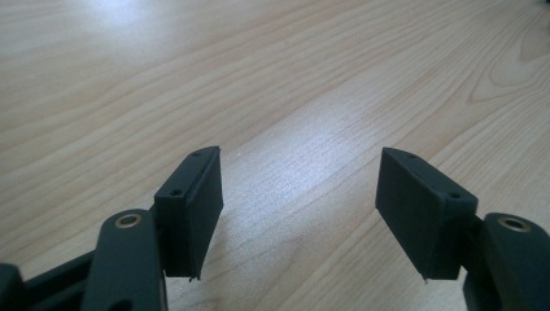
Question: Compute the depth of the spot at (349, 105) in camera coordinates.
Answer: approximately 16.0cm

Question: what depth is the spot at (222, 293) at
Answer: approximately 10.4cm

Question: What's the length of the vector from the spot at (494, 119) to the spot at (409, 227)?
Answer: approximately 13.0cm

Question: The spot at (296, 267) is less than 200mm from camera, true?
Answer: yes

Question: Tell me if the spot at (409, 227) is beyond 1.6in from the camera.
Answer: yes

